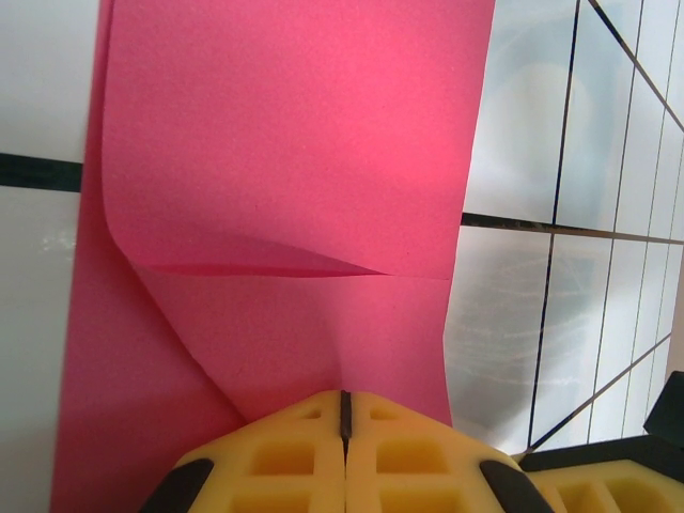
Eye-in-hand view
I want to touch the pink paper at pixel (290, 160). How should I move, in my own frame? Roughly is fine. Answer: Estimate: 0 inches to the left, 2 inches up and 0 inches forward.
